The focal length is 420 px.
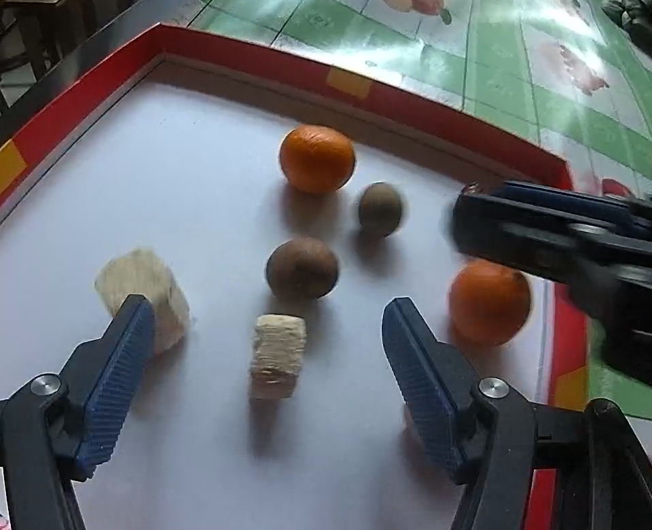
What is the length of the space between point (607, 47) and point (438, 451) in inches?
21.72

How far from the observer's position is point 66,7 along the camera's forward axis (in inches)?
32.94

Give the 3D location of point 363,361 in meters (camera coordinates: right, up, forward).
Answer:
(0.015, -0.037, 0.155)

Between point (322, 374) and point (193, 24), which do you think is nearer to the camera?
point (322, 374)

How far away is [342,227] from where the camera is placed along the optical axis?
0.186 meters

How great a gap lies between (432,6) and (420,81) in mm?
120

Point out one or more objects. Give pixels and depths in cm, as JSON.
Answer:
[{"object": "red-rimmed tray", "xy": [13, 160], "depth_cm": 15.2}, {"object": "fruit-print tablecloth", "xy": [511, 33], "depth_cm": 34.1}]

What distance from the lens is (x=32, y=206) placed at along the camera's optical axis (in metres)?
0.164

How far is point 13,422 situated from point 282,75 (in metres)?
0.220

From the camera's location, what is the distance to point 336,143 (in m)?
0.176

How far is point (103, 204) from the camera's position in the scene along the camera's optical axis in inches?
6.75

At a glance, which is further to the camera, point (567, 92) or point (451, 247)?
point (567, 92)

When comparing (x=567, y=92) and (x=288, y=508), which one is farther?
(x=567, y=92)

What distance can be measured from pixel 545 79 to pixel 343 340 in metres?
0.302

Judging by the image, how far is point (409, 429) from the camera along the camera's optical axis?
144 millimetres

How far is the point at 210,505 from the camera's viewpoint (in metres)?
0.120

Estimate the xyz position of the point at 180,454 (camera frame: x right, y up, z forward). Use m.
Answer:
(-0.047, -0.066, 0.126)

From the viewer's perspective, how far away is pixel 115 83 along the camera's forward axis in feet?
0.661
